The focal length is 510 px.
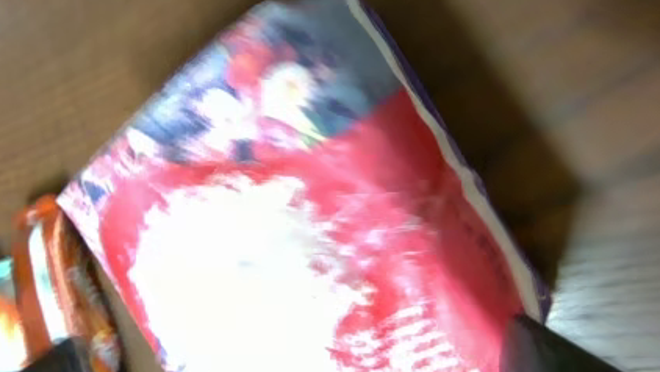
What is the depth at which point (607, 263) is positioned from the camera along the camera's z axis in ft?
0.534

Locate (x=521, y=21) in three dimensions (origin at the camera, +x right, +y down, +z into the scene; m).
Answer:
(0.055, -0.048, 0.152)

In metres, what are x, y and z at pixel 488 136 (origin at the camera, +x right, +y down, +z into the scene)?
(0.049, -0.016, 0.165)

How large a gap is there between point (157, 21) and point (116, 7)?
0.024 meters

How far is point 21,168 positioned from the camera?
28.1cm

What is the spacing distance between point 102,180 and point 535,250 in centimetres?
14.5

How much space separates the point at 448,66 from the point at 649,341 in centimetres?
10.5

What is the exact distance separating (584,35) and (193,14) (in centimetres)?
13.8

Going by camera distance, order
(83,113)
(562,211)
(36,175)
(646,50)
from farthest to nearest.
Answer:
(36,175), (83,113), (562,211), (646,50)

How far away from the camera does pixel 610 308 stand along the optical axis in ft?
0.545

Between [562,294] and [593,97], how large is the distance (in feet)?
0.208

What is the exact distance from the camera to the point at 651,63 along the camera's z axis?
14.2 centimetres

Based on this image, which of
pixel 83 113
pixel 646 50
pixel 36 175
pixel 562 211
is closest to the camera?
pixel 646 50

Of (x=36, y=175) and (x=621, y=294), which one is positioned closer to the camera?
(x=621, y=294)

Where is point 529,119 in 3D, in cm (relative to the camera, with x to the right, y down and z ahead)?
(5.9, -2.0, 15.9)

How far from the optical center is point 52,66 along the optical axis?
24.3 centimetres

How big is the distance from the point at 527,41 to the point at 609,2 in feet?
0.070

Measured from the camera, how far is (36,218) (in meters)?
0.262

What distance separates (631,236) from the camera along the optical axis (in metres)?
0.157

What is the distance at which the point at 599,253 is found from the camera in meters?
0.163

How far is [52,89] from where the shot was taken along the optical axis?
0.814 ft

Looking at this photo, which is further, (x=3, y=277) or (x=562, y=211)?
(x=3, y=277)

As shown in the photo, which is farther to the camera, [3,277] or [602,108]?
[3,277]
